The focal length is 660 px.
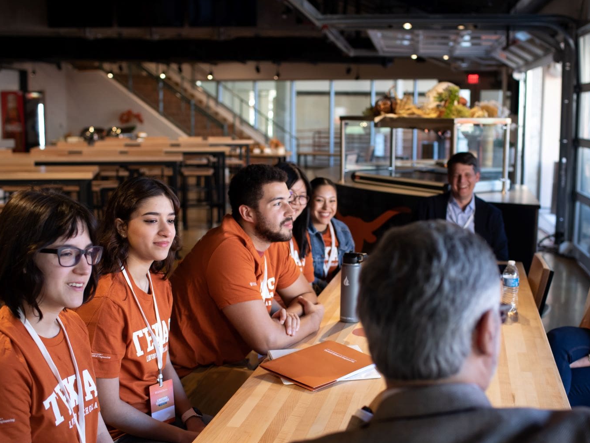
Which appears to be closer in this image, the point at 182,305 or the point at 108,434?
the point at 108,434

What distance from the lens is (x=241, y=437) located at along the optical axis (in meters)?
1.57

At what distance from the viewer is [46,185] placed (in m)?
6.53

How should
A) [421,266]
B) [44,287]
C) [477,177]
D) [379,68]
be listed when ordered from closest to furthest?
[421,266]
[44,287]
[477,177]
[379,68]

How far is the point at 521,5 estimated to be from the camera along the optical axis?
7.84 meters

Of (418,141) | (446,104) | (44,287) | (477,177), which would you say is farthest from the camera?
(418,141)

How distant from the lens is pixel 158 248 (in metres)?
2.17

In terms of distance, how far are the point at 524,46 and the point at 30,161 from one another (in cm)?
664

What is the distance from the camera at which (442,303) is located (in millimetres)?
818

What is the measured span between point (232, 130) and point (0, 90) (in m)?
5.68

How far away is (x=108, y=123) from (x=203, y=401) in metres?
17.3

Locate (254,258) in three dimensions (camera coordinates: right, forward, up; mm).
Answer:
(-156, 2557, -142)

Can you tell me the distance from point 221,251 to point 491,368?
1670mm

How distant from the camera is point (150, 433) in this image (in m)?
2.02

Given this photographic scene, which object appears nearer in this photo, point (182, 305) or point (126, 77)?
point (182, 305)

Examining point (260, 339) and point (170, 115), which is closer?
point (260, 339)

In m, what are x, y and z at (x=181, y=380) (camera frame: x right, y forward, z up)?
(-0.45, 2.68, -0.64)

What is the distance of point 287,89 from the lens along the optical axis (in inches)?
726

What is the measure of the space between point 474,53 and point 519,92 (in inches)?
61.6

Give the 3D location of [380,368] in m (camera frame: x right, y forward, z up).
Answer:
(0.11, 0.86, -0.19)

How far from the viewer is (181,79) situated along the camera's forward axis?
18.7 m

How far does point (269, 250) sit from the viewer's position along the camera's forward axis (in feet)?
9.46

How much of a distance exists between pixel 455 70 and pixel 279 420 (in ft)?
48.6
